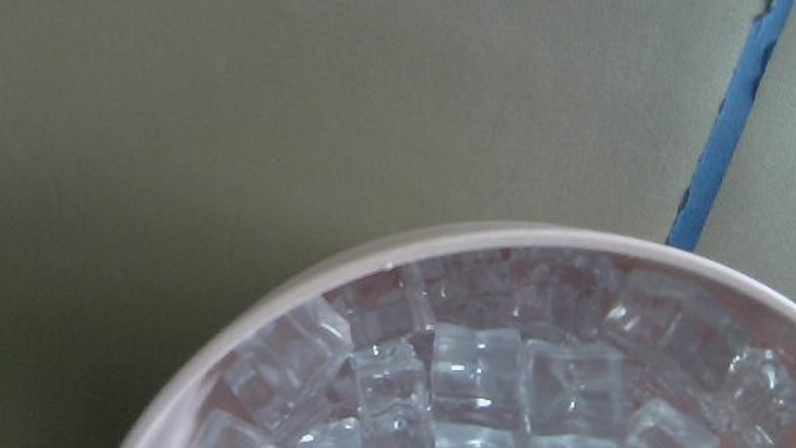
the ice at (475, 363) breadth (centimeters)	2.3
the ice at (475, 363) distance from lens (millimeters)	189
